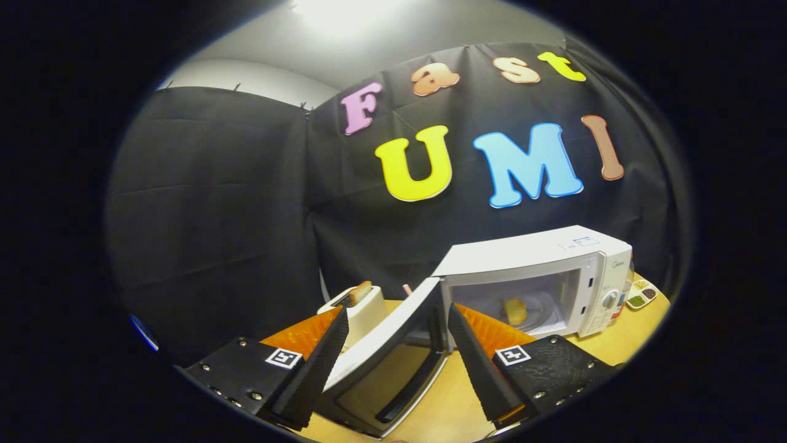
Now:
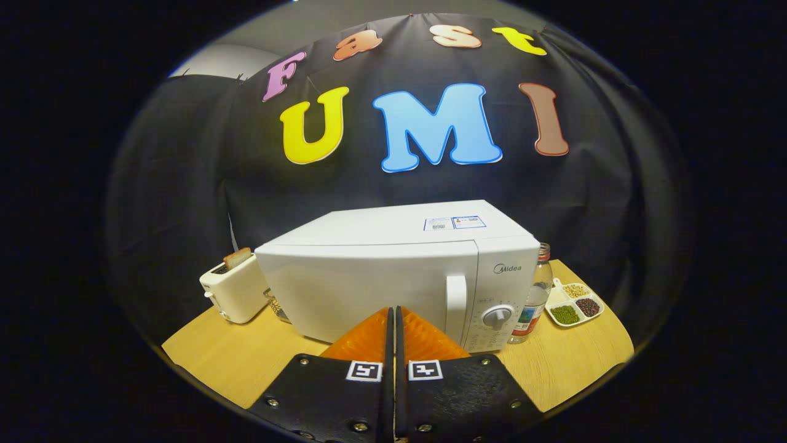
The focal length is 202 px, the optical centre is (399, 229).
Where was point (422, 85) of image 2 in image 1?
[511, 126]
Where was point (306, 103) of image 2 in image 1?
[403, 140]
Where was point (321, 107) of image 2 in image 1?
[422, 146]
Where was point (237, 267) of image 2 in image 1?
[365, 300]
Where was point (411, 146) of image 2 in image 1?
[513, 183]
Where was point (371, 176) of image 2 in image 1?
[479, 211]
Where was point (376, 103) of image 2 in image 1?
[476, 144]
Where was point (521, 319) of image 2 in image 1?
[618, 302]
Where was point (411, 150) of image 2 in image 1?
[514, 187]
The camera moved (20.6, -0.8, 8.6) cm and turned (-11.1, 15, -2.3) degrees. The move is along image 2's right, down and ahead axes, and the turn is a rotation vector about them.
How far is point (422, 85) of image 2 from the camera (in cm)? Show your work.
Match in image 1: (511, 126)
Lens distortion: too large to triangulate
Depth by eye: about 47.2 cm
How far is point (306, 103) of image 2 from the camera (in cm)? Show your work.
Match in image 1: (403, 140)
Lens distortion: too large to triangulate
Depth by eye: about 57.5 cm
